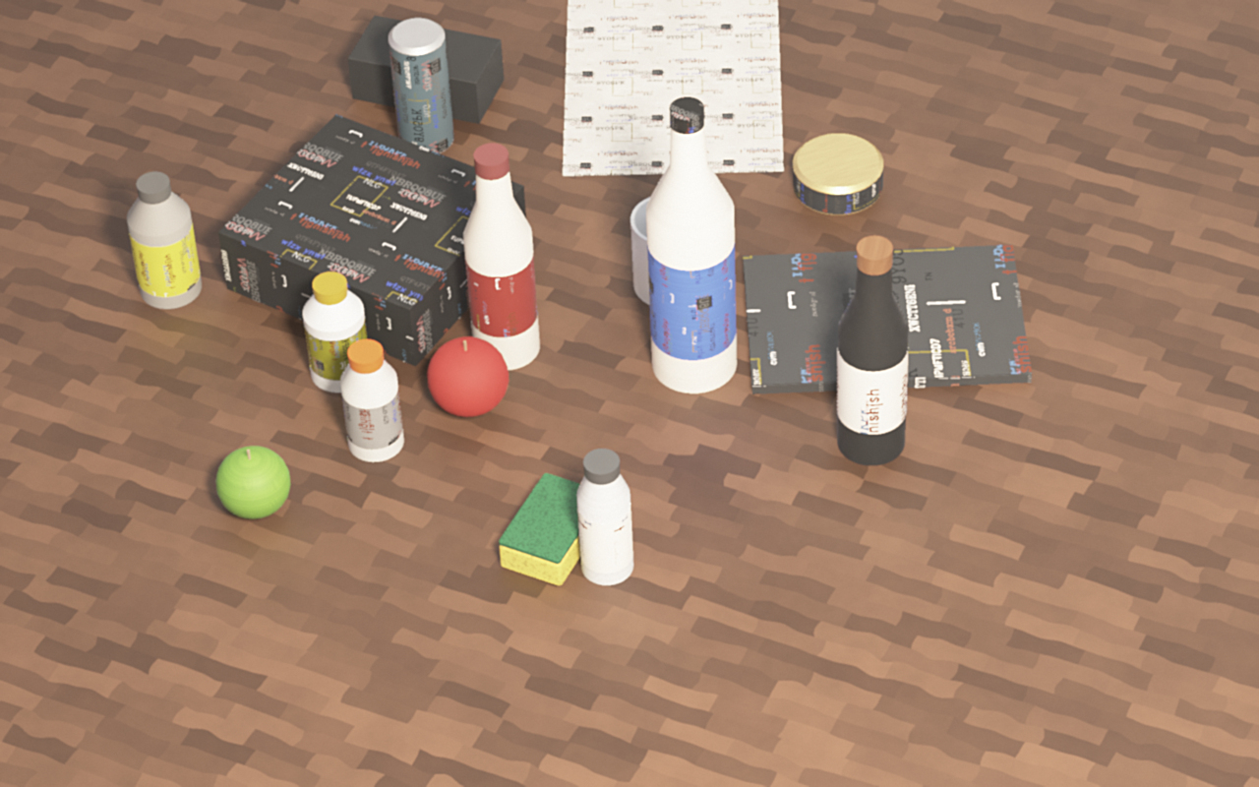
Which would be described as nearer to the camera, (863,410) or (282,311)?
(863,410)

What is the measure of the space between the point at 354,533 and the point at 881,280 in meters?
0.51

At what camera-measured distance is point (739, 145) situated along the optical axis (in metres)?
3.44

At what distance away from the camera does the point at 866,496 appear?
3.11 metres

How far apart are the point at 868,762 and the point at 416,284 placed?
634mm

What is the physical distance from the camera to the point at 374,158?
333.5 cm

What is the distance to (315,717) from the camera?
295.1 centimetres

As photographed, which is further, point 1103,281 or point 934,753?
point 1103,281

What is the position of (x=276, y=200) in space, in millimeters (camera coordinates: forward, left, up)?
(3298, 324, 178)

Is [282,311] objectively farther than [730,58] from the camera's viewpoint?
No

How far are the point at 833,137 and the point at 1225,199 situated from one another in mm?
372

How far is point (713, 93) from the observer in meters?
3.50

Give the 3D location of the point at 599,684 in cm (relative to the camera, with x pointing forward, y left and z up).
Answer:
(296.6, 2.5, -24.1)

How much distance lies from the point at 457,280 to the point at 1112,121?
0.67m

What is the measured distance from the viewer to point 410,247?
3.25 metres

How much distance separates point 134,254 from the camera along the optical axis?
3279 mm

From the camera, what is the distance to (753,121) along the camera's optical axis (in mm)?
3465
